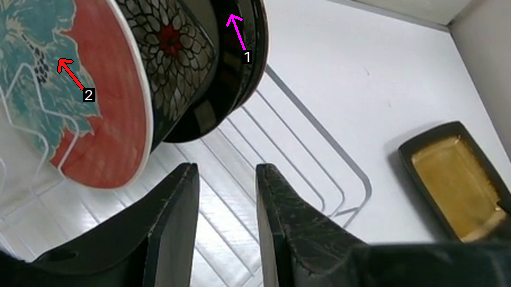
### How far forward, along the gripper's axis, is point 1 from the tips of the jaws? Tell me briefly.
21.4 cm or so.

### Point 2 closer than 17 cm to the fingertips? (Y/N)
N

